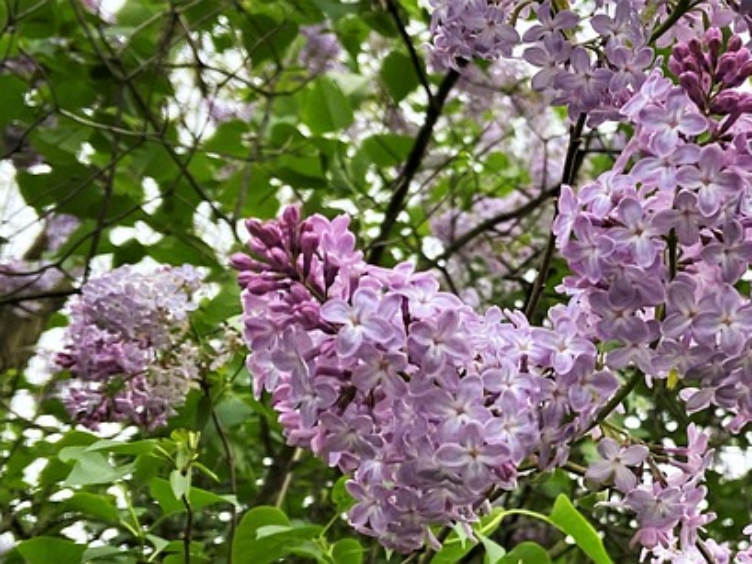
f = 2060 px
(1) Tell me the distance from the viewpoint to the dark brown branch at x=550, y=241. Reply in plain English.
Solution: The depth is 29.2 inches.
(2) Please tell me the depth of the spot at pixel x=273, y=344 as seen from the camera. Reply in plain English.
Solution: Roughly 27.4 inches.
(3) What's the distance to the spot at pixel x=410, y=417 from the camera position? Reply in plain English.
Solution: It's roughly 27.1 inches from the lens.
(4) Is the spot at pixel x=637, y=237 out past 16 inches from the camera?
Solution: Yes.
